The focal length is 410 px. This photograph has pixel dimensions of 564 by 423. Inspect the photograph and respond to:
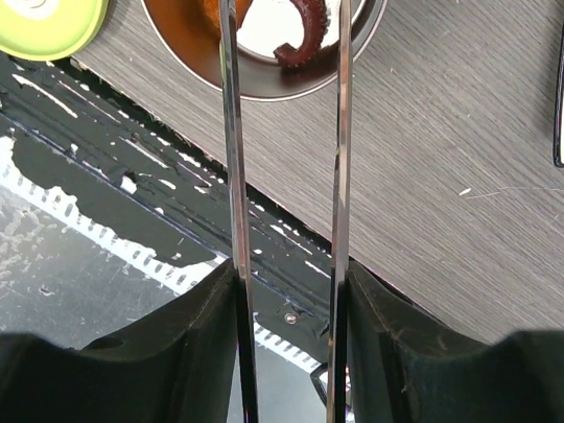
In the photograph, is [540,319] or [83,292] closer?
[540,319]

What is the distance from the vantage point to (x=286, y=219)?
0.32 m

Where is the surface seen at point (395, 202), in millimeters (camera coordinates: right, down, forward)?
(81, -7, 292)

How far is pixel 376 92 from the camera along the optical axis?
0.26 meters

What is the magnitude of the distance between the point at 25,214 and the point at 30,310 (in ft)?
0.41

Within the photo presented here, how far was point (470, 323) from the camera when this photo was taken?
336 mm

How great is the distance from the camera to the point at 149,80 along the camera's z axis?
0.915ft

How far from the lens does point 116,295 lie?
0.39 m

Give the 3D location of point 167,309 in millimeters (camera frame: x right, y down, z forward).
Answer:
(-27, 23, 96)

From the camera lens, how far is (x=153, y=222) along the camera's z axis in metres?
0.34

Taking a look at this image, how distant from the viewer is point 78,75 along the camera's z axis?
0.29m

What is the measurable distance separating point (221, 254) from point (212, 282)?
22.9cm

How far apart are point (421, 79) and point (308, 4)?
82 millimetres

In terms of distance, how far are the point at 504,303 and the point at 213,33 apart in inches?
11.51

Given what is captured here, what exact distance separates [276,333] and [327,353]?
5.1 cm

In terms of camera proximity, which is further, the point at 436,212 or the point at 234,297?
the point at 436,212

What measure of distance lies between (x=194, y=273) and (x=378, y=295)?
27.6 cm

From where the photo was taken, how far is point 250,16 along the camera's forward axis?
240mm

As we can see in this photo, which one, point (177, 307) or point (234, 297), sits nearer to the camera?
point (177, 307)

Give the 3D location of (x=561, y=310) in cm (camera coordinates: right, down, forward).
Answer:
(22.2, 7.9, 31.3)

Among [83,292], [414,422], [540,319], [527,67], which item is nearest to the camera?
[414,422]

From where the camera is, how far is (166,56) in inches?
10.59

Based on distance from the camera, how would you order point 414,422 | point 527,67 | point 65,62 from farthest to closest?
point 65,62 > point 527,67 > point 414,422
